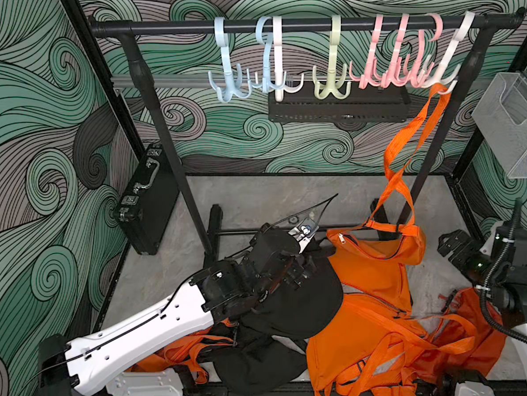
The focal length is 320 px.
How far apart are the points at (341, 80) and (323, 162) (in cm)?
65.7
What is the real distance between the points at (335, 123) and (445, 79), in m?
0.549
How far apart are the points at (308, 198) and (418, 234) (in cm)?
49.9
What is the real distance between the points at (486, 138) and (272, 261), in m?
0.806
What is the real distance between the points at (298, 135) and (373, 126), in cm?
26.6
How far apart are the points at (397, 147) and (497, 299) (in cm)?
31.6
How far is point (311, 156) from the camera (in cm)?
123.3
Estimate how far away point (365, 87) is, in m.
0.568
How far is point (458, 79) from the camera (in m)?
0.587
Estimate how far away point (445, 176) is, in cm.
125.5
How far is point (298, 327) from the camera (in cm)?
82.1
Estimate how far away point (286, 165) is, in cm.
125.4
